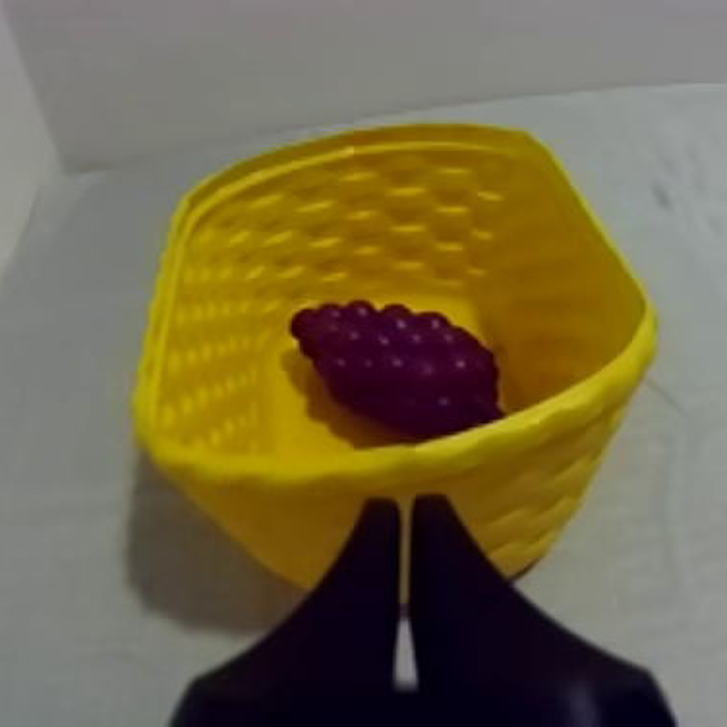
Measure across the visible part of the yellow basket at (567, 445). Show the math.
Actual size ≈ 19.0 cm
Edge pixels: (138, 370), (655, 337)
Size in pixels = √((655 − 138)² + (370 − 337)²) = 518 px
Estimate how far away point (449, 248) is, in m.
0.43
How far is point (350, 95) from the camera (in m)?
0.66
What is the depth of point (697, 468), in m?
0.34
